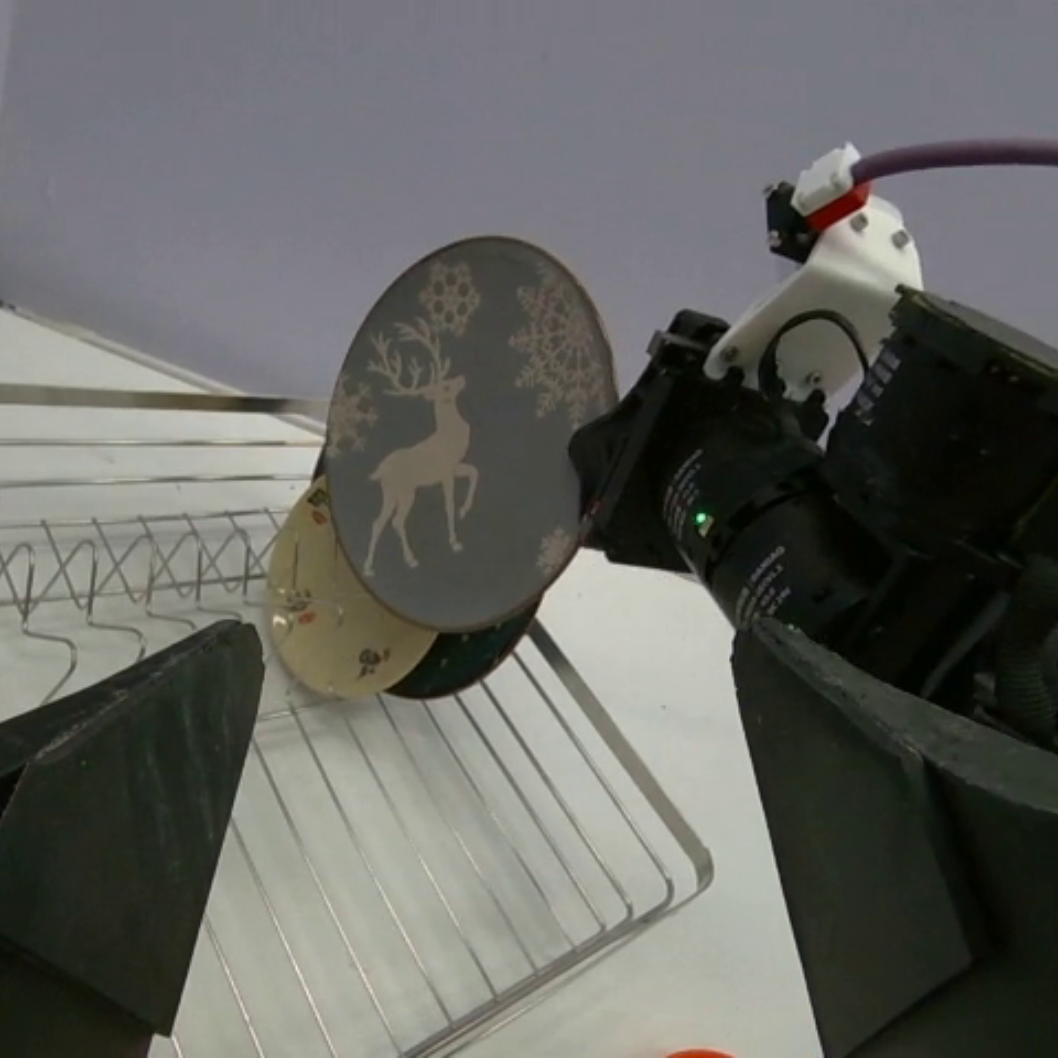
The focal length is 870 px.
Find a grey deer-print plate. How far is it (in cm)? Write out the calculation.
Pixel: (477, 364)
Endpoints: (415, 620), (516, 240)
Size in the image = √((516 − 415)² + (620 − 240)²) = 393 px
Actual size ≈ 20.6 cm
Distance from the camera = focal length × actual size ÷ size in the image = 870 × 20.6 ÷ 393 = 45.6 cm
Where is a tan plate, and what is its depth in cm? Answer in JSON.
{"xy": [336, 638], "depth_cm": 54.2}
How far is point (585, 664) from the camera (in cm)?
71.0
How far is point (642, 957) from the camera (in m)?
0.52
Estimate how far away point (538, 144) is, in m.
0.66
